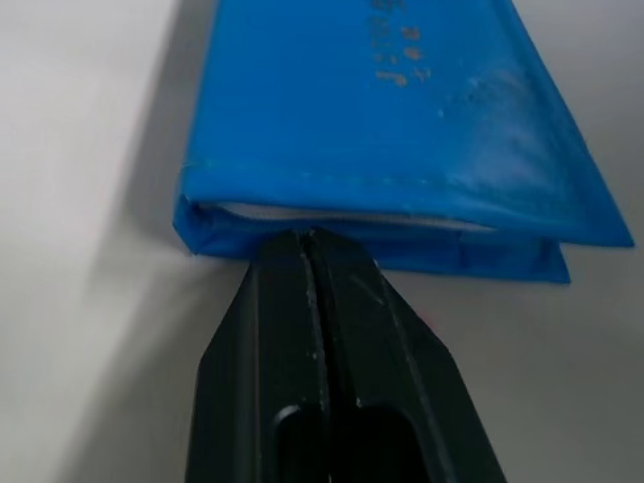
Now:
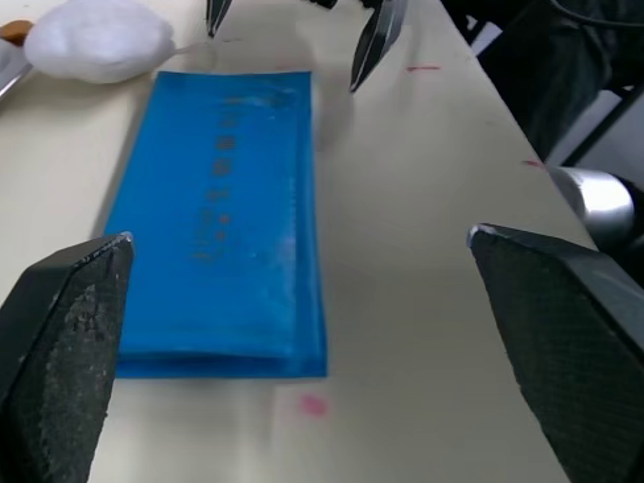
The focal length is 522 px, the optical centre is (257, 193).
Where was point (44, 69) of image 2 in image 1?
out of view
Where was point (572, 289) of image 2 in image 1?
on the gripper
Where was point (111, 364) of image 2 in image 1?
on the gripper
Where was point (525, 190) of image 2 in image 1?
out of view
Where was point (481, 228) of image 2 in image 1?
on the gripper
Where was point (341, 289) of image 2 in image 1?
hidden
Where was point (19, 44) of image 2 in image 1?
out of view
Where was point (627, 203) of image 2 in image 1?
out of view
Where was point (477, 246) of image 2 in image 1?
on the gripper
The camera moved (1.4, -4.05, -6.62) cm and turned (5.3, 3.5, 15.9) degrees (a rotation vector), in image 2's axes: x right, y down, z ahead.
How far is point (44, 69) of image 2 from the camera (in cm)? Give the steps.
Match in image 1: out of view, so can't triangulate
Estimated depth ≈ 28.6 cm
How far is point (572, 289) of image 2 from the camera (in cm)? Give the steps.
Match in image 1: it moves with the camera, so can't triangulate
Estimated depth ≈ 7.0 cm
